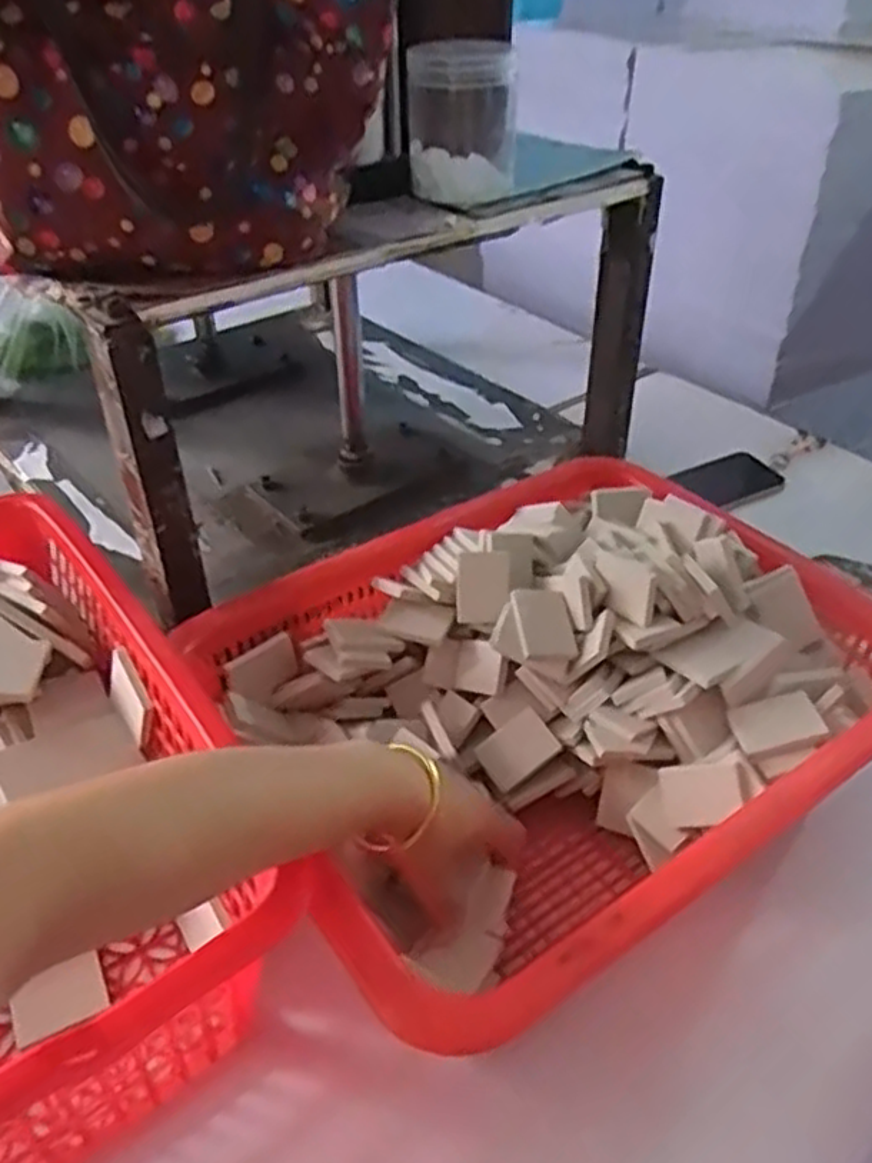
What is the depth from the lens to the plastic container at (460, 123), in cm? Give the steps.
Edges: (462, 39), (462, 208)
True span parallel to the image plane ≈ 12.8 cm
Apparent span = 208 - 39 = 169 px
Focal length ≈ 880 px
Distance = focal length * true span / apparent span = 880 * 12.8 / 169 = 66.7 cm
